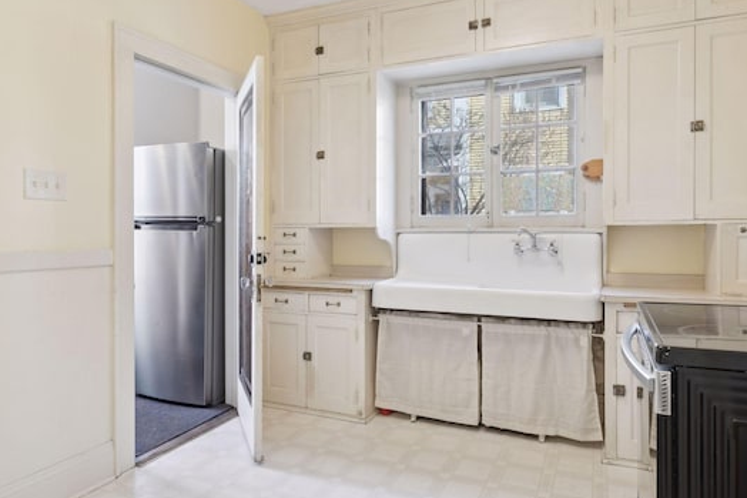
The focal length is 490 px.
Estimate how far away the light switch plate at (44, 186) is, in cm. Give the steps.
Endpoints: (23, 184), (65, 184)
Actual span ~ 16.7 cm
Span in the image = 65 - 23 = 42 px
Distance from the camera = focal length * actual span / span in the image = 490 * 16.7 / 42 = 194.8 cm
